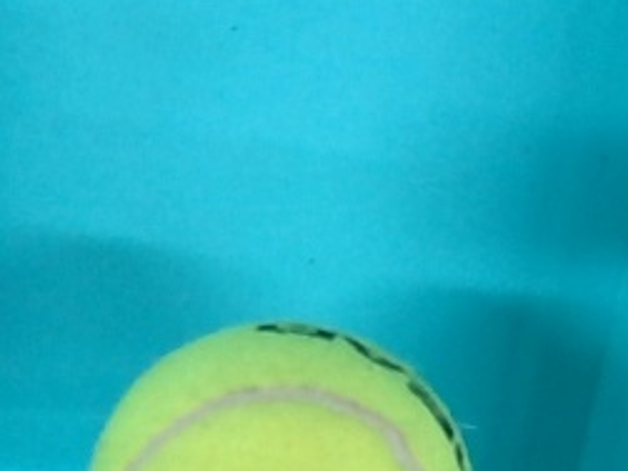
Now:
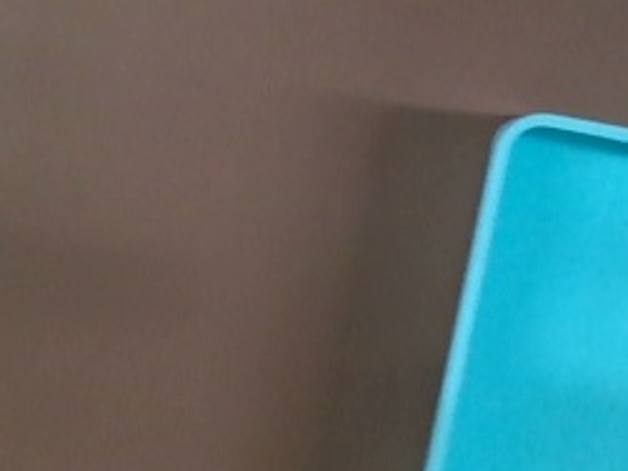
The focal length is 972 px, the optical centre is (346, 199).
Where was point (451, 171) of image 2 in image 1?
out of view
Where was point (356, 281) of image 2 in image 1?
out of view
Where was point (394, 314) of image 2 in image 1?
out of view
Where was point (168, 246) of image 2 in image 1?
out of view
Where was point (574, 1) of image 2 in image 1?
out of view
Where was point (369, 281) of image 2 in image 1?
out of view
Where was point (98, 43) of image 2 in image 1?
out of view
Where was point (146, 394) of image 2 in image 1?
out of view
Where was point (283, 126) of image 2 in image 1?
out of view
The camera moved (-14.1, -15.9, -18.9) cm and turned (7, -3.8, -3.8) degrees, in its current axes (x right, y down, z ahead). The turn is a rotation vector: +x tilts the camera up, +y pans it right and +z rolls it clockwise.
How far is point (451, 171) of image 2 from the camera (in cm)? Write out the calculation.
Same point in image 1: out of view, so can't triangulate
Depth by eye ~ 39.5 cm
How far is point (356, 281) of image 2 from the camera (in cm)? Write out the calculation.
Same point in image 1: out of view, so can't triangulate
Depth by eye ~ 40.5 cm
